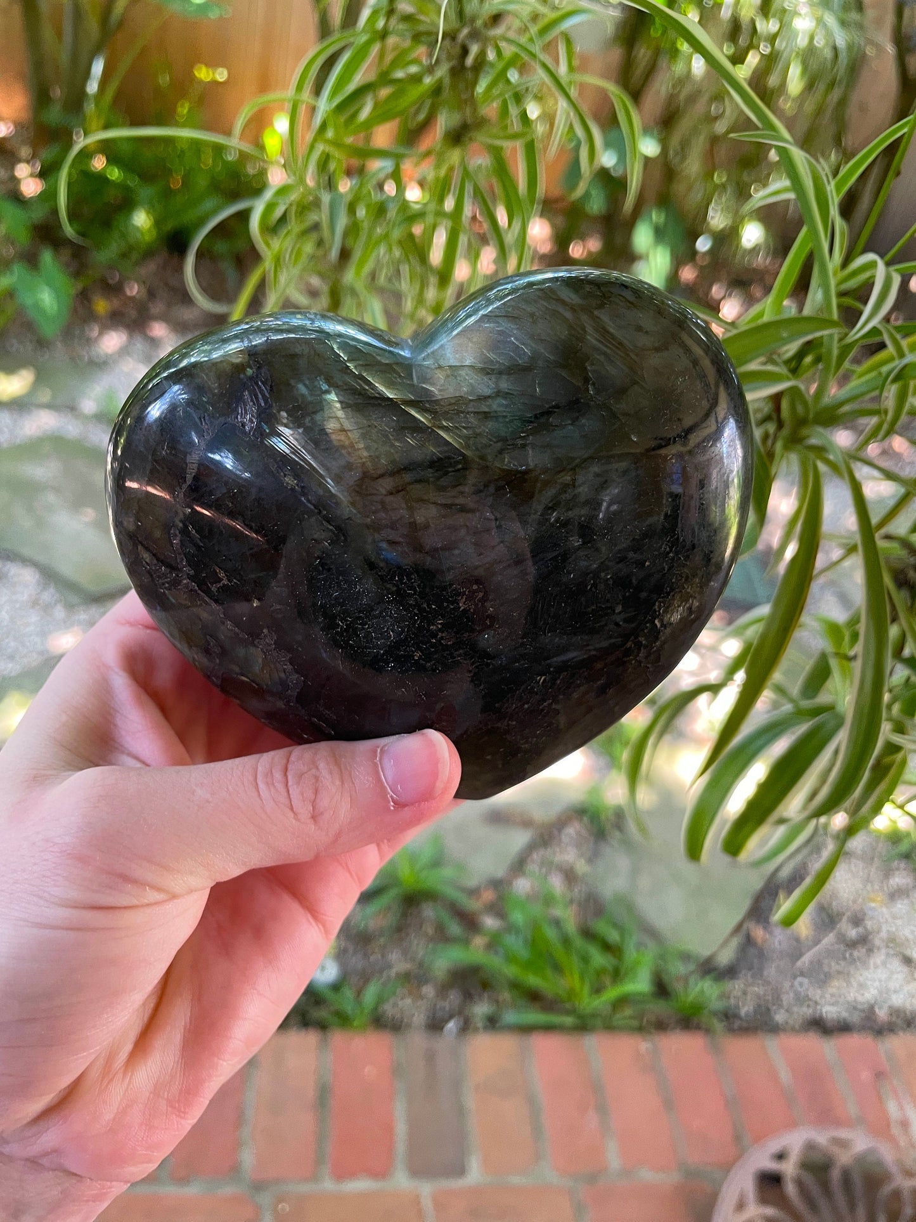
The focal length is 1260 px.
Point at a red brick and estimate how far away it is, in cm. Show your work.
Position in the image: (284, 1108)
Endpoints: (279, 1178), (292, 1032)
Size in the image = √((292 - 279)² + (1178 - 1032)²) = 147 px
Physical size ≈ 14.0 cm
Depth = focal length × physical size / size in the image = 1260 × 14.0 / 147 = 120.0 cm
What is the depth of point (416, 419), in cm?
71.0
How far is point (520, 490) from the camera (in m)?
0.704
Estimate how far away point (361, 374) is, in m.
0.716
